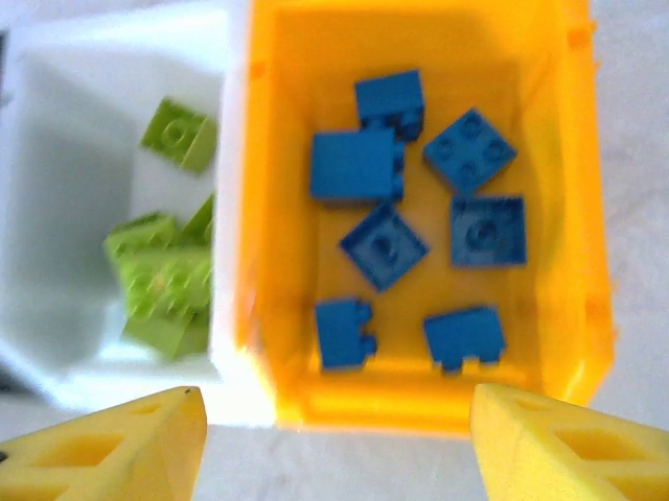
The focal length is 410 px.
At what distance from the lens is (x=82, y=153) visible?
21.7 cm

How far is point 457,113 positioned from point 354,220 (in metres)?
0.076

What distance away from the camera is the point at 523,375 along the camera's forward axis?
7.05 inches

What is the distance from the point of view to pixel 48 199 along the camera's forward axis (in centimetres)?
19.7

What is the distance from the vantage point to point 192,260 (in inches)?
7.55

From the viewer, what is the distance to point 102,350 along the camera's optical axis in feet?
0.749

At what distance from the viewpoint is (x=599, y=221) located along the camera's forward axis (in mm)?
126

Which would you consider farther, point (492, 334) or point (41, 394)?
point (41, 394)

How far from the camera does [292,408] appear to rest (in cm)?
17.2

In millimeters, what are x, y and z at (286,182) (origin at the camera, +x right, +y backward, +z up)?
(-18, -173, 29)

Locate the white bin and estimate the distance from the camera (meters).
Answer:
(63, 124), 0.205 meters

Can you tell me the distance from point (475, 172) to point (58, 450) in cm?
17.9

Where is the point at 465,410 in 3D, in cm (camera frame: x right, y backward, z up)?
(5.4, -16.1, -6.3)

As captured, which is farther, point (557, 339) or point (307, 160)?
point (307, 160)

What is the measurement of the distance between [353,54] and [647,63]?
0.146 m

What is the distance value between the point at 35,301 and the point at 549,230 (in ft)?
0.736

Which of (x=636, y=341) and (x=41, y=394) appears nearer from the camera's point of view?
(x=636, y=341)

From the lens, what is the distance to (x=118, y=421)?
0.241 ft
